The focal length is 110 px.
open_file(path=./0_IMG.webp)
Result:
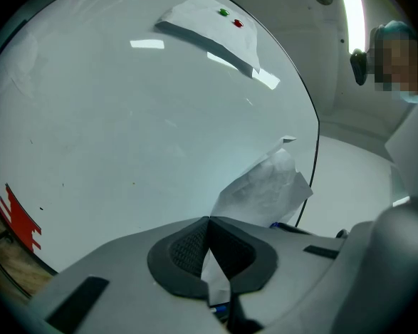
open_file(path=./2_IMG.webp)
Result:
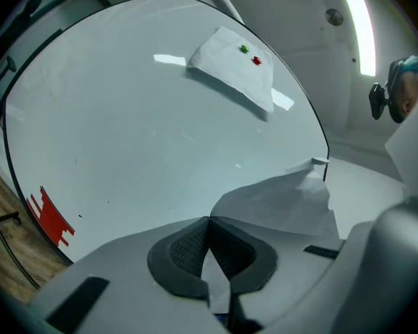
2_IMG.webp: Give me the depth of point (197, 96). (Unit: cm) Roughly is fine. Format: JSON {"answer_cm": 16}
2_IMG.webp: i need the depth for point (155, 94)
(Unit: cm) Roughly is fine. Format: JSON {"answer_cm": 14}
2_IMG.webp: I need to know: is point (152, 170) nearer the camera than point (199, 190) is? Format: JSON {"answer": true}
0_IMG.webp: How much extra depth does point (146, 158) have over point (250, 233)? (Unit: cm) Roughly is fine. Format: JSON {"answer_cm": 3}
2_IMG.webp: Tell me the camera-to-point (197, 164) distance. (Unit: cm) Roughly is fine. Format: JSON {"answer_cm": 16}
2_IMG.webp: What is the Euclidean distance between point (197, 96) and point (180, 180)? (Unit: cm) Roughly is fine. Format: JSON {"answer_cm": 14}
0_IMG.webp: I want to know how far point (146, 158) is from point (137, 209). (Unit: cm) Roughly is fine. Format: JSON {"answer_cm": 6}
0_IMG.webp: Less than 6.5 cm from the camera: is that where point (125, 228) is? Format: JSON {"answer": false}
